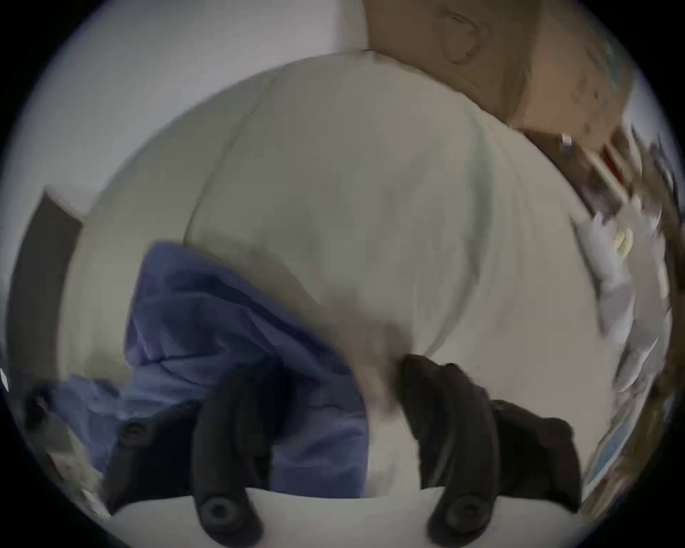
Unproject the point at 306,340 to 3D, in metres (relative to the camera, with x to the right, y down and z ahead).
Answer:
(-0.017, 0.032, 0.094)

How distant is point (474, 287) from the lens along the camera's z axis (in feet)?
0.319

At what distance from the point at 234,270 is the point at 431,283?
0.370 ft

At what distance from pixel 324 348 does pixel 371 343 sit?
0.023 m

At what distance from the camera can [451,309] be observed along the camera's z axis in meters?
0.095

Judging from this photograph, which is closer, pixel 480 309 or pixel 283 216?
pixel 480 309

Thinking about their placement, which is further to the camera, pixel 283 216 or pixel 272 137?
pixel 272 137

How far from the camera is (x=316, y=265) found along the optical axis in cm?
10.8

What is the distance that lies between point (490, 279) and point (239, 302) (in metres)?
0.140

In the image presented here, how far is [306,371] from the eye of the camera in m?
0.090

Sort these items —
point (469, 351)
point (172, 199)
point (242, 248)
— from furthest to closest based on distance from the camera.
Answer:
point (172, 199) → point (242, 248) → point (469, 351)

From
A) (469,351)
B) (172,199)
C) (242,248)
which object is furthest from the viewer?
(172,199)

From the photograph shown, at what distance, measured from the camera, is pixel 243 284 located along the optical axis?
0.098 metres

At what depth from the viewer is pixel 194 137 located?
0.601 feet

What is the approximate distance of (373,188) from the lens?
0.399ft

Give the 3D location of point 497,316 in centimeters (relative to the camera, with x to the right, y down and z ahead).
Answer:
(8.8, 2.4, 9.1)

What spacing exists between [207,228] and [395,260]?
13.2cm

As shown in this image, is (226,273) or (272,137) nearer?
(226,273)

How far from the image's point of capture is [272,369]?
0.084 m

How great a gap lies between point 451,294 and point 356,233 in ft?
0.203

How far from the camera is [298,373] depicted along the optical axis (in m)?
0.091

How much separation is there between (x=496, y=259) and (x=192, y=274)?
0.183 m

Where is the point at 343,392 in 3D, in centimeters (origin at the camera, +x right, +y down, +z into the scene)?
(0.1, 5.6, 8.6)
